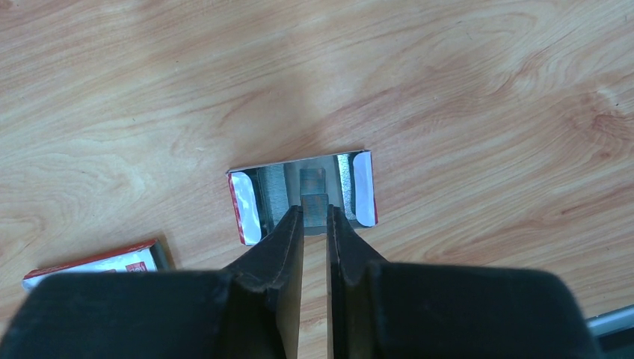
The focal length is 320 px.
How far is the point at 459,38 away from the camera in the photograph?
0.496 feet

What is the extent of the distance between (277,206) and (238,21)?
88mm

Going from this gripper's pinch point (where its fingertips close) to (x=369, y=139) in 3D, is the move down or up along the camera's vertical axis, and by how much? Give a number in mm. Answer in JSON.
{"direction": "up", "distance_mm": 37}

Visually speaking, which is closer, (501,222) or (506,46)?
(506,46)

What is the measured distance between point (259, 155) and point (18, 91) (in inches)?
4.58

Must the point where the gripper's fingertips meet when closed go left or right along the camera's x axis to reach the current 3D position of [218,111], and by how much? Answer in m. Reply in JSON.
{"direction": "left", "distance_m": 0.040}

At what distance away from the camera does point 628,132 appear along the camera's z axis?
16.4cm

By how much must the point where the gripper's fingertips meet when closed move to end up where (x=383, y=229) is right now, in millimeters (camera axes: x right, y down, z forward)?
(43, 10, 23)

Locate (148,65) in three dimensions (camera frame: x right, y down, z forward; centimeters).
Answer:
(-7.7, -5.3, 14.9)

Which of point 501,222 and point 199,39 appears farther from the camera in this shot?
point 501,222

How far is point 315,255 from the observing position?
174mm

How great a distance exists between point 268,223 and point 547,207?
0.492 ft

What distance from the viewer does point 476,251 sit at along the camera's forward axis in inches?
6.96

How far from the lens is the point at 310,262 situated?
175 mm

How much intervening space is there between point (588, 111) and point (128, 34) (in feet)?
0.745

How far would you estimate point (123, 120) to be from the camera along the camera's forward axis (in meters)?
0.154

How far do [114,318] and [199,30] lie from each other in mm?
145

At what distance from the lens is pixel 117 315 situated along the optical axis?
31mm

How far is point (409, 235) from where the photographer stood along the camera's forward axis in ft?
0.568

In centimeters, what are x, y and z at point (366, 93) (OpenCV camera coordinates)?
(2.6, -4.1, 15.5)

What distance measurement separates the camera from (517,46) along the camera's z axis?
0.153m

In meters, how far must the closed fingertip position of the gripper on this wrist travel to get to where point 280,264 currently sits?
0.067

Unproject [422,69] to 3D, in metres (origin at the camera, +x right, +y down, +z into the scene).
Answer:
(0.052, -0.052, 0.154)

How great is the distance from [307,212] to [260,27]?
0.091 metres
